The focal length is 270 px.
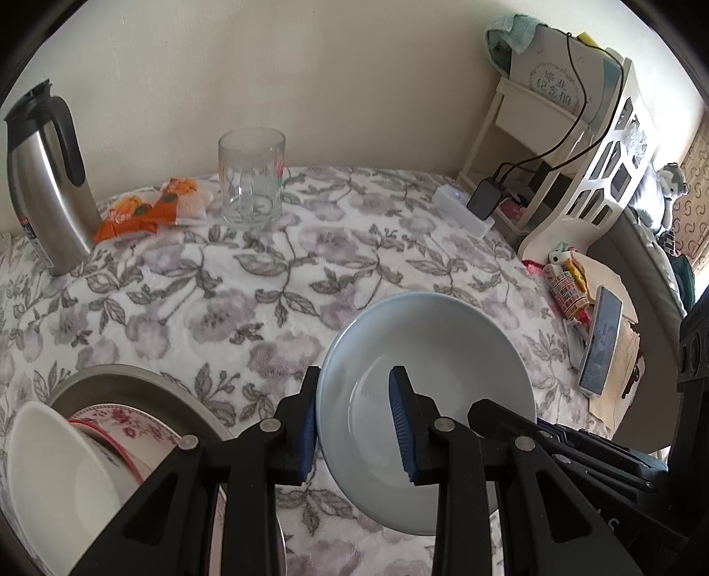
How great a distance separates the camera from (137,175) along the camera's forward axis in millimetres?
333

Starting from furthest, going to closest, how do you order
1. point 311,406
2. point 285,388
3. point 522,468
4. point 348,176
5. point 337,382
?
point 348,176 → point 285,388 → point 337,382 → point 311,406 → point 522,468

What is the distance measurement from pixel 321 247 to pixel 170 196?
0.715ft

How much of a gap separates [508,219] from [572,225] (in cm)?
15.4

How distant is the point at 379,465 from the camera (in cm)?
12.3

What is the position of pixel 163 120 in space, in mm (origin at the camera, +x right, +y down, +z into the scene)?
(-311, -302, 285)

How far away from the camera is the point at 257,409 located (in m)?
0.210

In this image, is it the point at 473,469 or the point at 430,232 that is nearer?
the point at 473,469

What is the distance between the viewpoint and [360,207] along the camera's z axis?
1.290ft

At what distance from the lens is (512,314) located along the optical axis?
13.31 inches

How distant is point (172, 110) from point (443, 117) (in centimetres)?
52.0

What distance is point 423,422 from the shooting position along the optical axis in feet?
0.275

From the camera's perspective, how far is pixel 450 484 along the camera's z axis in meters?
0.055

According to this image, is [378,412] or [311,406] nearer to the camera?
[311,406]

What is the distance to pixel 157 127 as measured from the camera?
288 millimetres

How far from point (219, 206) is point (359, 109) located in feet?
0.999

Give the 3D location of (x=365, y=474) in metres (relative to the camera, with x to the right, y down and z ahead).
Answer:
(0.006, 0.082, 0.114)

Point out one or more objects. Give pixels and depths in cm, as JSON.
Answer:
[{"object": "floral cloth", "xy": [222, 288], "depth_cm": 26.6}]
